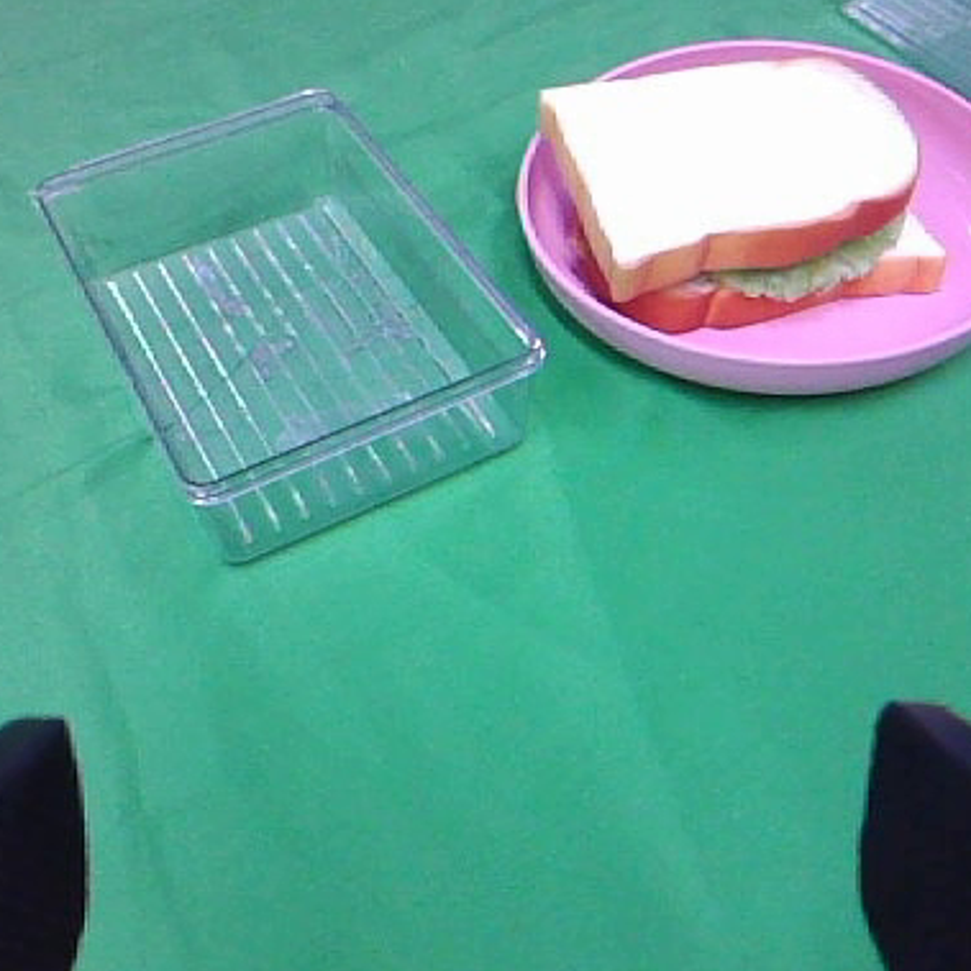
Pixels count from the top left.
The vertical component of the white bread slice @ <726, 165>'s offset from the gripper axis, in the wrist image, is 0.3 inches up.
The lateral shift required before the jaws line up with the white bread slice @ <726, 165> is 4.1 inches to the right.
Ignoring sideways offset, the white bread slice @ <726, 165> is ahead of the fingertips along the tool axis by 15.7 inches.
